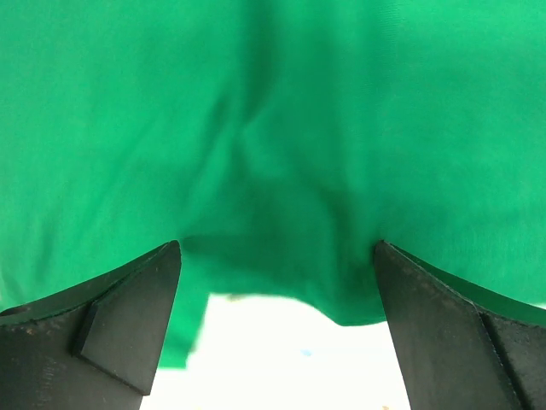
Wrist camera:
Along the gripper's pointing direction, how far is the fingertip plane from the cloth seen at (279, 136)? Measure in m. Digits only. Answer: 0.027
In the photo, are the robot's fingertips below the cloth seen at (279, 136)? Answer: yes
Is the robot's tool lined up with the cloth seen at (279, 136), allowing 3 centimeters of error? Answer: no
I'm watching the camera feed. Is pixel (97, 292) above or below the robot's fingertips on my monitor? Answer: below
